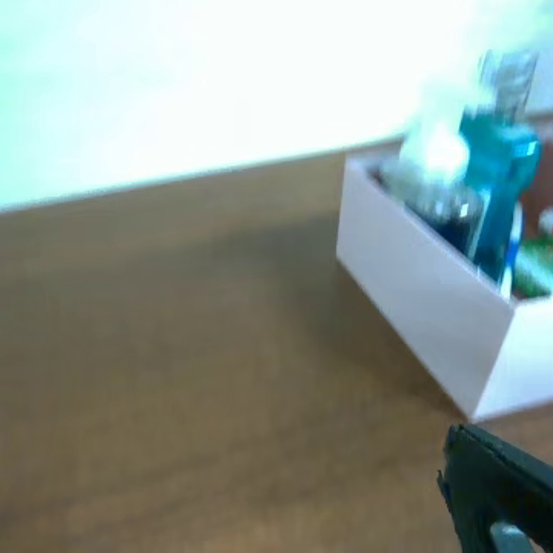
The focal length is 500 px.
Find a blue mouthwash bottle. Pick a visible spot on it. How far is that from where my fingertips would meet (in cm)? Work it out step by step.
Where the fingertips would meet: pixel (205, 454), depth ≈ 9.5 cm
Blue mouthwash bottle: pixel (503, 140), depth ≈ 31.8 cm
Ahead = object depth - fingertip depth = 31.8 - 9.5 = 22.3 cm
Right of the fingertips ≈ 18.9 cm
Down from the fingertips ≈ -12.2 cm
Total distance = sqrt(ahead^2 + right^2 + down^2) = sqrt(22.3^2 + 18.9^2 + (-12.2)^2) = 31.7 cm
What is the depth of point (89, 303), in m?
0.42
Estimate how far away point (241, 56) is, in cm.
55.9
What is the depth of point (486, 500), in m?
0.08
